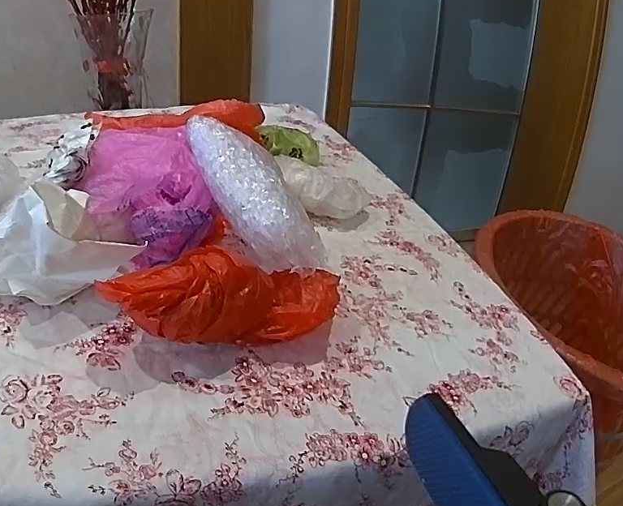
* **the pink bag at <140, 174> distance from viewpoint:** 341 millimeters
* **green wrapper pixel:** <291, 142>
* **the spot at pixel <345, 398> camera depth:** 262 millimeters
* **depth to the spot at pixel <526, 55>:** 1706 millimeters
